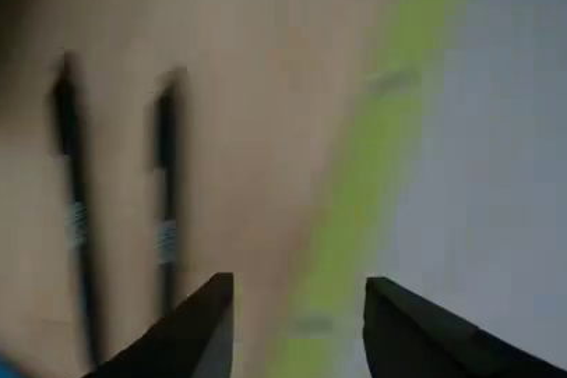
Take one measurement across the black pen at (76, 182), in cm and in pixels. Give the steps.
True span ≈ 13.1 cm
Opposite edges: (60, 67), (102, 355)
Apparent span = √((102 - 60)² + (355 - 67)²) = 291 px
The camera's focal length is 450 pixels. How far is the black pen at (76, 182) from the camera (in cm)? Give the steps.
Distance = focal length · true span / apparent span = 450 · 13.1 / 291 = 20.3 cm
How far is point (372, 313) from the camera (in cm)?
9.4
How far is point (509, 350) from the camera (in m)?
0.066
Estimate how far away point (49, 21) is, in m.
0.197
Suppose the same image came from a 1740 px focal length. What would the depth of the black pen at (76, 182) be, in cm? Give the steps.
Distance = focal length · true span / apparent span = 1740 · 13.1 / 291 = 78.3 cm
